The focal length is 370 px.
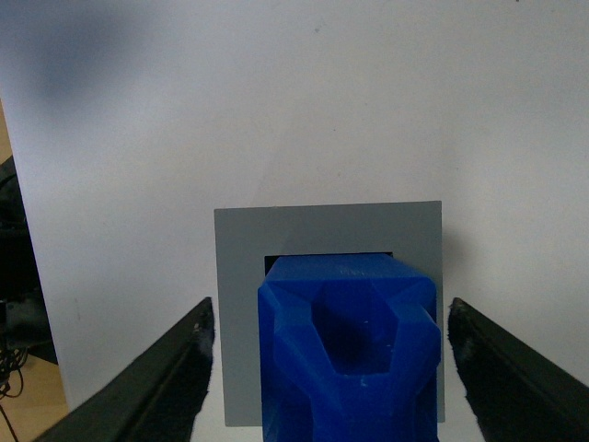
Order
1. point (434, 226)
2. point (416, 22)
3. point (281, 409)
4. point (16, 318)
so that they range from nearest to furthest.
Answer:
point (281, 409)
point (434, 226)
point (416, 22)
point (16, 318)

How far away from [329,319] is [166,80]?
0.194 metres

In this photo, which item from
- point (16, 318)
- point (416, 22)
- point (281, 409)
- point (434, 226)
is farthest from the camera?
point (16, 318)

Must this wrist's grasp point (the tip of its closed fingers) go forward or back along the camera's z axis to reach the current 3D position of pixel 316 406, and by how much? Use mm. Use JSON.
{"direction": "back", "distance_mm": 30}

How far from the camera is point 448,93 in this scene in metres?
0.219

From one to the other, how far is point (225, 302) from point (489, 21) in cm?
22.2

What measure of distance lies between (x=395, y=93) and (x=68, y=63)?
20.2 cm

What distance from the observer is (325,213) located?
13.9 centimetres

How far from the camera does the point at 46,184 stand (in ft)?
0.745

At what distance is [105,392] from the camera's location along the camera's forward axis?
6.5 centimetres

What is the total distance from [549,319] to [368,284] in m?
0.190

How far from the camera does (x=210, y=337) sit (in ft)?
0.304

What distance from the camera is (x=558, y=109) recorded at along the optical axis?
0.218m

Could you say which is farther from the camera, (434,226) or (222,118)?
(222,118)

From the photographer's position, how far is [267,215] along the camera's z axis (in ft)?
0.458

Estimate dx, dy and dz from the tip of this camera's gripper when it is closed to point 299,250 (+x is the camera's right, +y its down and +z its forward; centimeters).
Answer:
(-0.6, -1.3, 3.9)

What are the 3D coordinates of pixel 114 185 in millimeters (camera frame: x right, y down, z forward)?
(-112, -25, 226)

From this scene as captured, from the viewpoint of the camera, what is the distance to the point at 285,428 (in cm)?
8.6

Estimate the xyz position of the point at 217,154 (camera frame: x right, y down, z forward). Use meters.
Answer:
(-0.047, -0.043, 0.223)

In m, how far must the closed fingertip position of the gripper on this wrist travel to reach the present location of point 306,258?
0.034

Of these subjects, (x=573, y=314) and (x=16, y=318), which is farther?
(x=16, y=318)

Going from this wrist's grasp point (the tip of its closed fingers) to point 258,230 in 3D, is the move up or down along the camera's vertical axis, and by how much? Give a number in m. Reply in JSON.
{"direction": "up", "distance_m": 0.021}

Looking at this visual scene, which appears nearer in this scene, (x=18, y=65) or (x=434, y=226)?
(x=434, y=226)

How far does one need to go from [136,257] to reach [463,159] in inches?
8.19

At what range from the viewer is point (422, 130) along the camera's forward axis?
0.720 ft

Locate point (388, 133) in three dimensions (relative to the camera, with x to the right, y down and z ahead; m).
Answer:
(0.056, -0.056, 0.220)

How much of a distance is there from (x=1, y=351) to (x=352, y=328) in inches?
46.68
